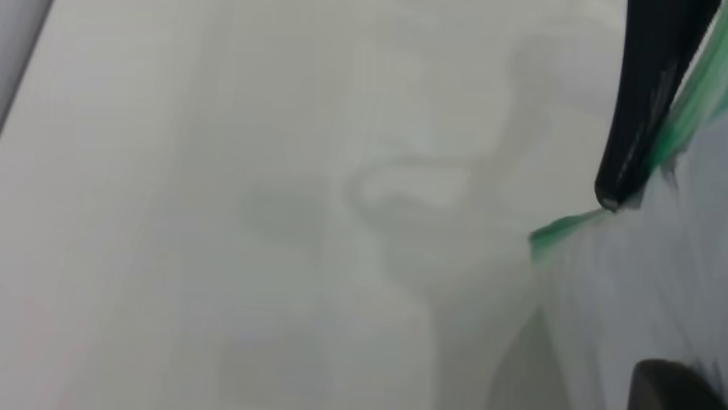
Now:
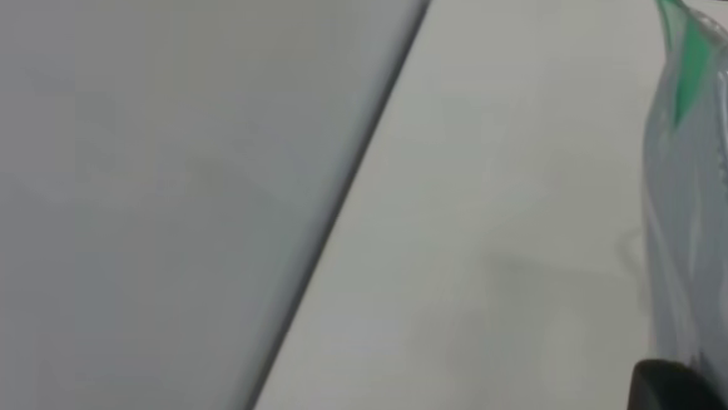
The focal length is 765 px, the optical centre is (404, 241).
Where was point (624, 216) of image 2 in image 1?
[369, 88]
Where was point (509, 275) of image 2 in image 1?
[239, 172]
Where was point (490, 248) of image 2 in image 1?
[215, 142]
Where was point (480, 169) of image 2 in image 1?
[198, 44]
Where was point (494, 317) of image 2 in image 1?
[223, 227]
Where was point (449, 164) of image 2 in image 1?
[158, 41]
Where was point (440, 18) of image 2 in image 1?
out of view
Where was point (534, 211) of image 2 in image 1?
[266, 91]
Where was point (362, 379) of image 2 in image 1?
[57, 327]
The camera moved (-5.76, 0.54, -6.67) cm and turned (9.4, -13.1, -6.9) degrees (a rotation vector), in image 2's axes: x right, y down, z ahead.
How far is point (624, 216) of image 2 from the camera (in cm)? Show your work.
Same point in image 1: (369, 88)
Lens distortion: small
Corrected for the turn = (369, 88) rotated by (-9.4, 13.1, 6.9) degrees = (556, 222)
Parallax in x = 556 - 624 = -68 px
Pixels from centre = 556 - 404 = 152 px
Depth = (focal length × move right - pixels from centre × move ahead) / parallax = (765 × (-5.76) - 152 × (-6.67)) / (-68) = (-4406.4 - (-1013.84)) / (-68) = -3392.56 / (-68) = 49.9 cm
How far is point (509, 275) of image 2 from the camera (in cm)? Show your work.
Same point in image 1: (239, 172)
Lens distortion: small
Corrected for the turn = (239, 172) rotated by (-9.4, 13.1, 6.9) degrees = (418, 290)
Parallax in x = 418 - 509 = -91 px
Pixels from centre = 418 - 404 = 14 px
Depth = (focal length × move right - pixels from centre × move ahead) / parallax = (765 × (-5.76) - 14 × (-6.67)) / (-91) = (-4406.4 - (-93.38)) / (-91) = -4313.02 / (-91) = 47.4 cm
